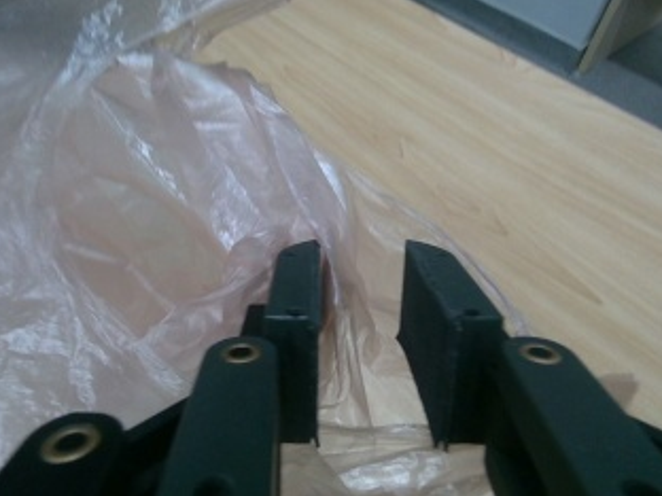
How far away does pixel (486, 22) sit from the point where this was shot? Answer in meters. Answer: Estimated at 1.522 meters.
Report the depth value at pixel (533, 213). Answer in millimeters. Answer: Pixel (533, 213) sits about 331 millimeters away.
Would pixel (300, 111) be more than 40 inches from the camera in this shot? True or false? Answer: false
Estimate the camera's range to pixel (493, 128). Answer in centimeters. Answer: Its depth is about 38.4 centimeters.
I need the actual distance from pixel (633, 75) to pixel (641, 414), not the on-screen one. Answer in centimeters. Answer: I get 151.2 centimeters.
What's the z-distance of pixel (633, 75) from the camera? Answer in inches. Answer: I'd say 55.5 inches.
